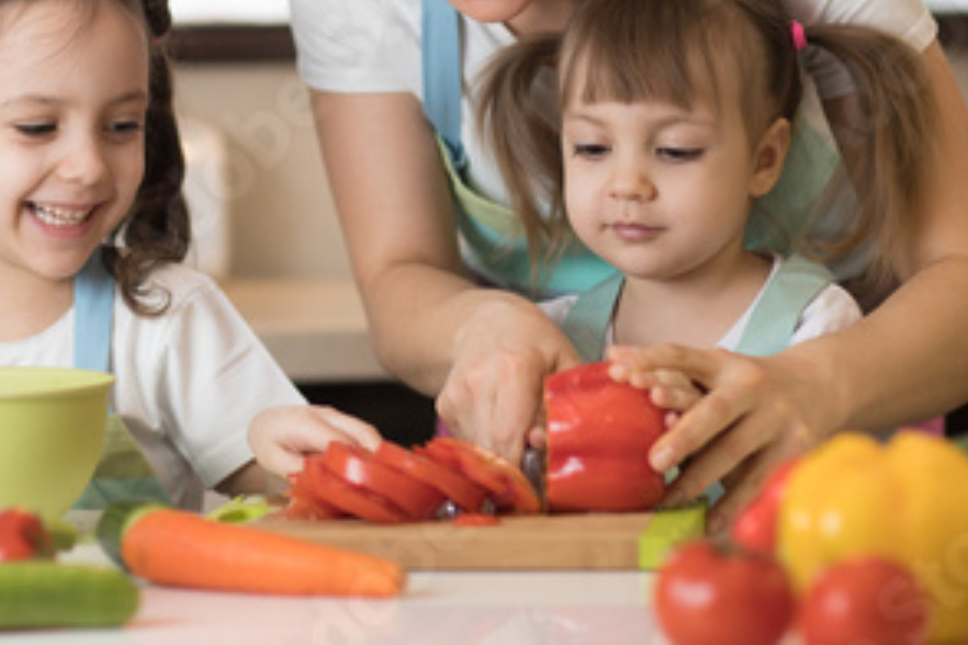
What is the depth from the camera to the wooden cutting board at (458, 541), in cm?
187.3
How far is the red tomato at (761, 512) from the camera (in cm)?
161.1
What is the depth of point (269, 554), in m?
1.79
